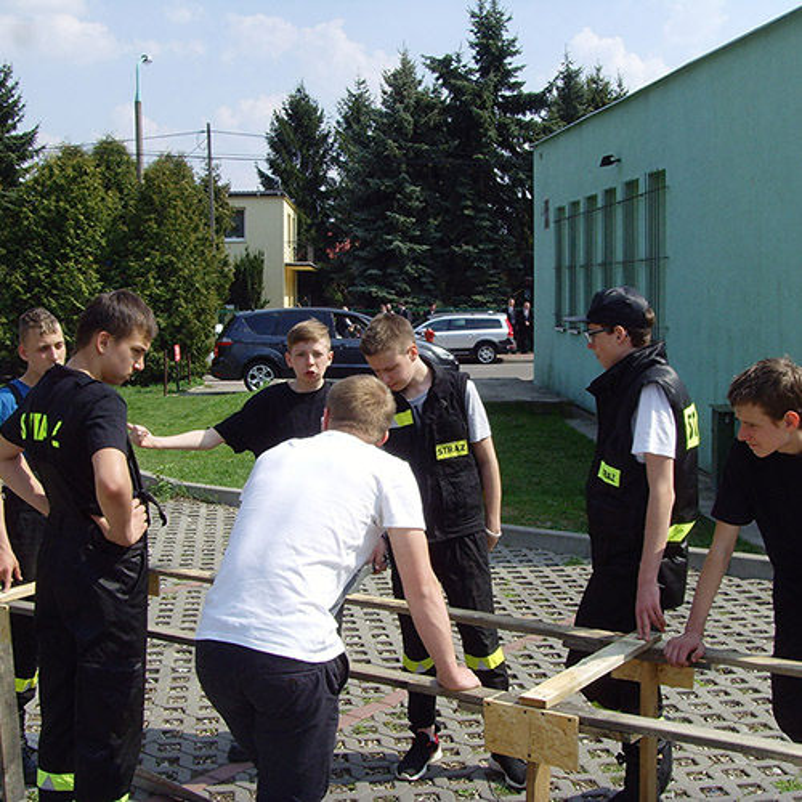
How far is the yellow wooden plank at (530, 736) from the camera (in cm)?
286.5
